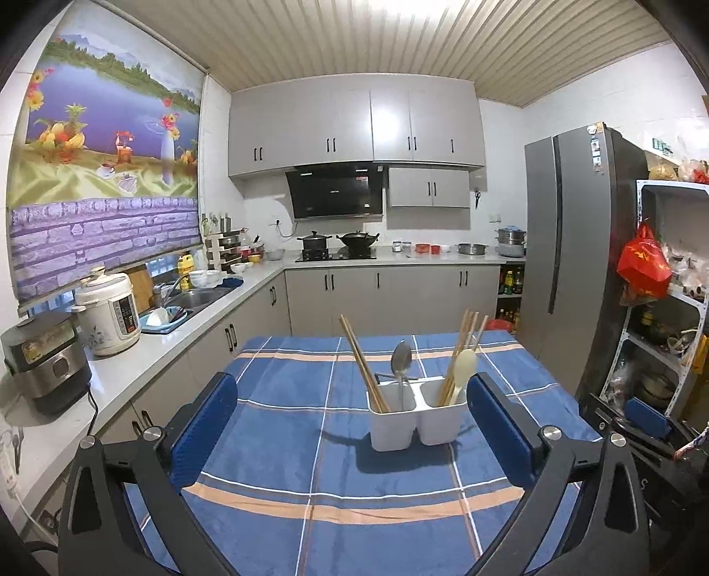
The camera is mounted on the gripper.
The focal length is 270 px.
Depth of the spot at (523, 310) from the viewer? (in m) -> Roughly 1.9 meters
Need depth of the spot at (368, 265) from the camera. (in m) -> Roughly 2.3 meters
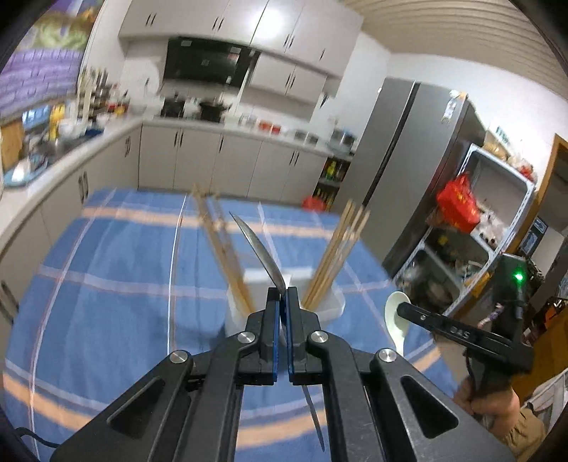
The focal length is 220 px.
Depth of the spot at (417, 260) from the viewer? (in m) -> Roughly 1.6 meters
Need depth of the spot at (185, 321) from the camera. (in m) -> Roughly 0.3 meters
